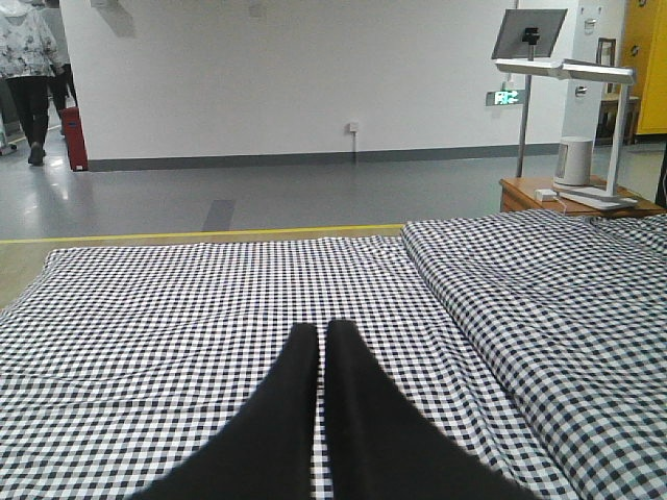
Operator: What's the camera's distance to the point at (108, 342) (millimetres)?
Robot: Approx. 1027 mm.
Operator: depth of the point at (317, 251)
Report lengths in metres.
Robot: Approx. 1.451 m.
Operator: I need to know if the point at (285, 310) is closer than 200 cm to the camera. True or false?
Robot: True.
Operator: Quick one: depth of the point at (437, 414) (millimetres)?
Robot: Approx. 804 mm.
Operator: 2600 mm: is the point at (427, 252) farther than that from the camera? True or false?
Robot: False.
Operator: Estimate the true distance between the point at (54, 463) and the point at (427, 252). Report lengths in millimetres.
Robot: Approx. 900 mm.
